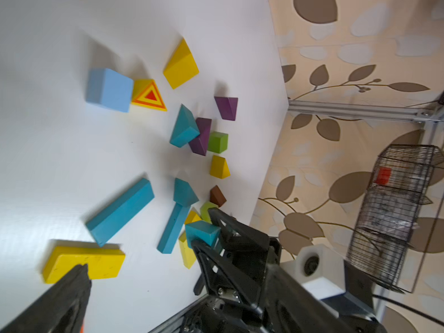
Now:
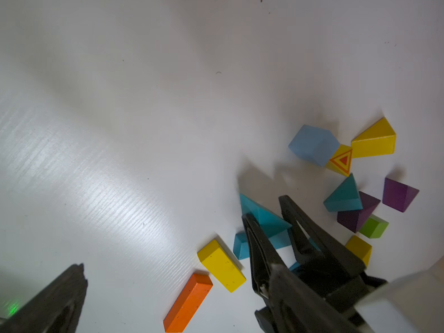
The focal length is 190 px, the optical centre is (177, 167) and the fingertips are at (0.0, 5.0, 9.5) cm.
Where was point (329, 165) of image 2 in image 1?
[138, 107]
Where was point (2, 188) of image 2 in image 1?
out of view
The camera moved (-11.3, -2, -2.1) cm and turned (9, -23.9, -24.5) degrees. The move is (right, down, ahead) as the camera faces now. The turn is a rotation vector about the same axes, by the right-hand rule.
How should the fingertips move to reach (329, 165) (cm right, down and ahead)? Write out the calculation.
In image 1: (138, 107)
Lens distortion: small
Corrected for the turn = (138, 107) rotated by (-9, 23.9, 24.5) degrees = (238, 143)
Shift in x = 238 − 329 = -91 px
Pixels from centre = 238 − 177 = 61 px
Depth = (focal length × move right − pixels from centre × move ahead) ÷ shift = (190 × (-11.3) − 61 × (-2.1)) ÷ (-91) = (-2147 − (-128.1)) ÷ (-91) = -2018.9 ÷ (-91) = 22.2 cm
Right of the camera = (x − centre x) × depth ÷ focal length = (329 − 177) × 22.2 ÷ 190 = 17.8 cm
Down from the camera = (y − centre y) × depth ÷ focal length = (165 − 167) × 22.2 ÷ 190 = -0.2 cm
From the fingertips = (right, down, depth) − fingertips = (17.8, -0.2, 22.2) − (0.0, 5.0, 9.5) = (17.8, -5.2, 12.7) cm
Between the fingers? no
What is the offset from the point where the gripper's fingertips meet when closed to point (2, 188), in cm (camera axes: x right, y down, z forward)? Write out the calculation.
In image 1: out of view, so can't triangulate
Depth by eye ≈ 15.0 cm
Right of the camera ≈ -13.9 cm
Down from the camera ≈ 1.5 cm
From the fingertips = (right, down, depth) − fingertips = (-13.9, 1.5, 15.0) − (0.0, 5.0, 9.5) = (-13.9, -3.5, 5.5) cm
Between the fingers? no
